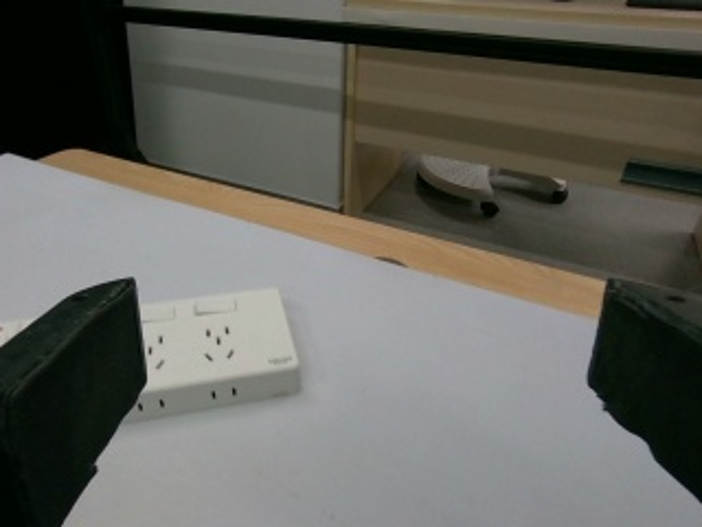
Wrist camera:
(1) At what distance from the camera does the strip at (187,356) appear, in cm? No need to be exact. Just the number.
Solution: 30
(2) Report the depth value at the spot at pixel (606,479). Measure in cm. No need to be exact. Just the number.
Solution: 27
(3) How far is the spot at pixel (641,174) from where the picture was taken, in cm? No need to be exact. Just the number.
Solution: 130
